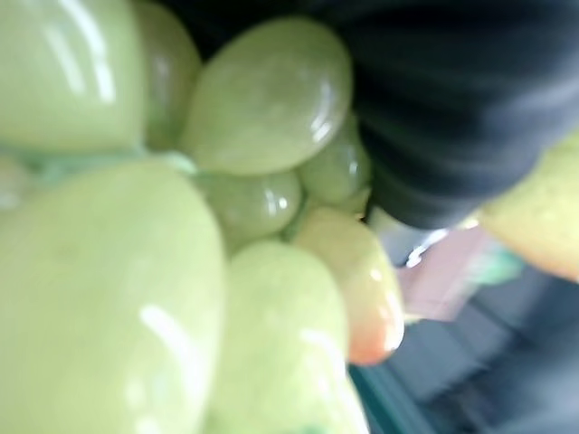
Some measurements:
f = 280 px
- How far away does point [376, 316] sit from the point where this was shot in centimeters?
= 8.1
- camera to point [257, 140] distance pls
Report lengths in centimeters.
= 6.1
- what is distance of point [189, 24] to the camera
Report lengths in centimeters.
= 7.0
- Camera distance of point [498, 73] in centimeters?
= 5.0
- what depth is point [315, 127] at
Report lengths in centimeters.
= 6.2
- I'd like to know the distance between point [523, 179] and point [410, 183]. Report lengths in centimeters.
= 2.8
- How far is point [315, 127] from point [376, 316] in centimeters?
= 5.4
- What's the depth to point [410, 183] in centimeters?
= 7.5
